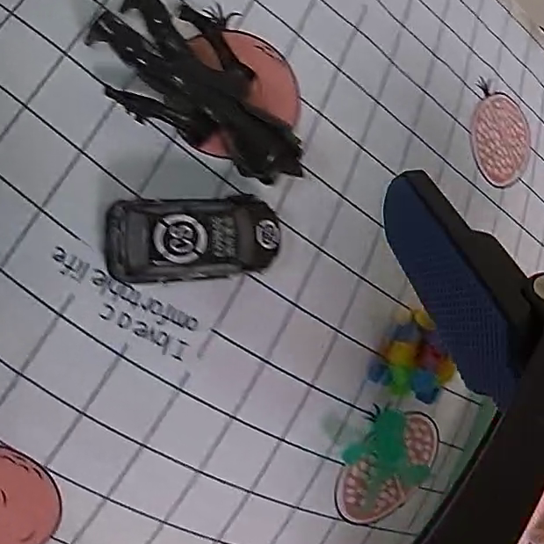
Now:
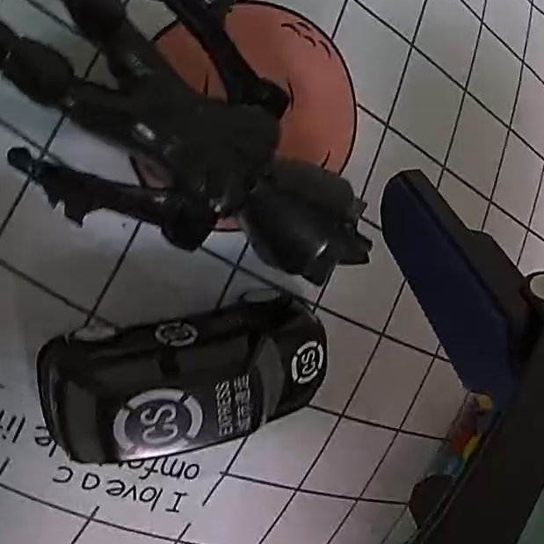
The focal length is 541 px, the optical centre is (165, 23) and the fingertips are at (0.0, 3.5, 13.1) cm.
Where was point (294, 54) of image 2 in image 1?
[262, 62]
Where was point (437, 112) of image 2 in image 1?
[356, 111]
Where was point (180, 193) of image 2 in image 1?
[196, 117]
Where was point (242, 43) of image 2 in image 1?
[234, 48]
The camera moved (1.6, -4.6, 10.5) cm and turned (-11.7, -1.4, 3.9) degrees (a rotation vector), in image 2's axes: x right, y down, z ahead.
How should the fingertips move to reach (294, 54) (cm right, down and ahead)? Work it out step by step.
Match in image 1: (262, 62)
Lens distortion: small
With the camera's turn undone = (262, 62) rotated by (11.7, 1.4, -3.9) degrees = (275, -56)
Disparity in y = -56 - 54 = -110 px
Pixels from centre = -56 - 23 = -79 px
Depth = (focal length * move down - pixels from centre * move ahead) / disparity = (541 * (-4.6) - (-79) * 10.5) / (-110) = (-2488.6 - (-829.5)) / (-110) = -1659.1 / (-110) = 15.1 cm
Right of the camera = (x - centre x) * depth / focal length = (294 - 165) * 15.1 / 541 = 3.6 cm
Down from the camera = (y - centre y) * depth / focal length = (54 - 23) * 15.1 / 541 = 0.9 cm
Offset = (right, down, depth) - fingertips = (3.6, 0.9, 15.1) - (0.0, 3.5, 13.1) = (3.6, -2.6, 2.0) cm
Between the fingers? no
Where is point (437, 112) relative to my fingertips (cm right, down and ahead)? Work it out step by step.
Match in image 1: (356, 111)
Lens distortion: large, but it mostly cancels out here
With the camera's turn undone = (356, 111) rotated by (11.7, 1.4, -3.9) degrees = (371, -13)
Disparity in y = -13 - 112 = -125 px
Pixels from centre = -13 - 23 = -36 px
Depth = (focal length * move down - pixels from centre * move ahead) / disparity = (541 * (-4.6) - (-36) * 10.5) / (-125) = (-2488.6 - (-378)) / (-125) = -2110.6 / (-125) = 16.9 cm
Right of the camera ~ 9.4 cm
Down from the camera ~ 3.1 cm
Offset = (right, down, depth) - fingertips = (9.4, 3.1, 16.9) - (0.0, 3.5, 13.1) = (9.4, -0.4, 3.8) cm
Between the fingers? no
